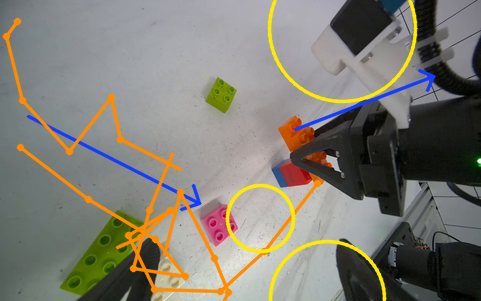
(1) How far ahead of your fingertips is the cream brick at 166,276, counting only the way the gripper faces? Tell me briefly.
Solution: Roughly 0.031 metres.
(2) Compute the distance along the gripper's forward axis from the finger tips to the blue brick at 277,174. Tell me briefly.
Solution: Approx. 0.151 metres.
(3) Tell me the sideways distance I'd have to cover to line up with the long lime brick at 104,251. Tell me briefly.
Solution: It comes to 0.129 metres to the left.
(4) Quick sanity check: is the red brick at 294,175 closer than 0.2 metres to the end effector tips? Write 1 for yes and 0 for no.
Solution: 1
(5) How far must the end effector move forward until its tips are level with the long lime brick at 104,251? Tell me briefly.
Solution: I'd say 0.034 metres.
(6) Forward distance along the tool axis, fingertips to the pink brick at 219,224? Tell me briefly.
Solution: Something like 0.073 metres.
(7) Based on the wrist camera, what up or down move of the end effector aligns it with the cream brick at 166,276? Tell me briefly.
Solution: 0.084 metres down relative to the gripper axis.
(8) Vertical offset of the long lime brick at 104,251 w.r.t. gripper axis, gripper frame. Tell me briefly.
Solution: 0.055 metres down.
